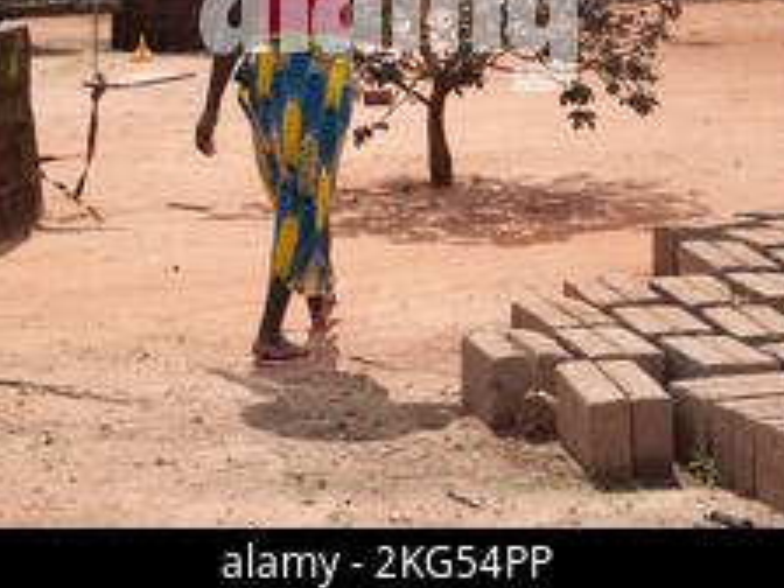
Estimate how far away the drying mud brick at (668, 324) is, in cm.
472.7
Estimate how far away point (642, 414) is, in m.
4.086
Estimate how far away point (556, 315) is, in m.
4.902
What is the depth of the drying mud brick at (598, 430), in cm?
408.2
